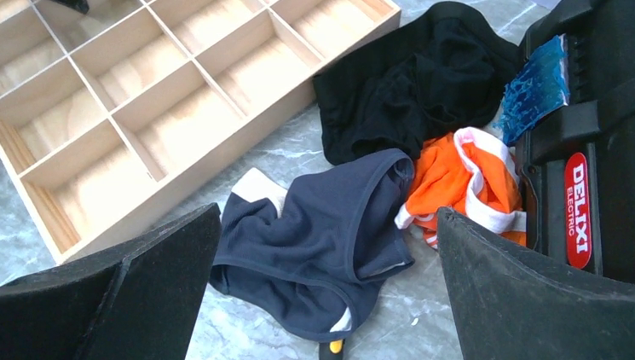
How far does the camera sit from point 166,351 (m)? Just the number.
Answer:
0.111
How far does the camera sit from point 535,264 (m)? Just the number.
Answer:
0.084
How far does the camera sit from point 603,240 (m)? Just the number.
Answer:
0.211
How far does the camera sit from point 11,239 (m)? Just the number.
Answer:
0.430
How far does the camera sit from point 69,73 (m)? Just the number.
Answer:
0.463
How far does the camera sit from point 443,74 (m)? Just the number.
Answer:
0.370
